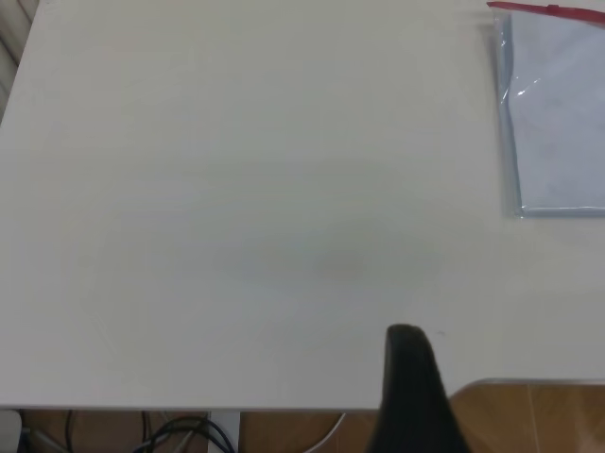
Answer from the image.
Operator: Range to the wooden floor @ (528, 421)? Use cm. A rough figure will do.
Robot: 121
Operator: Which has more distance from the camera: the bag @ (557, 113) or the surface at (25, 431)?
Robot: surface at (25, 431)
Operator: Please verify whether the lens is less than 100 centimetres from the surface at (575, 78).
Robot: yes
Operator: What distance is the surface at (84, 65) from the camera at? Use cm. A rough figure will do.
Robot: 60
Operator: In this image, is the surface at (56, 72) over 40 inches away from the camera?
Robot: no
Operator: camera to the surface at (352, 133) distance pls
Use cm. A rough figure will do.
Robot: 56
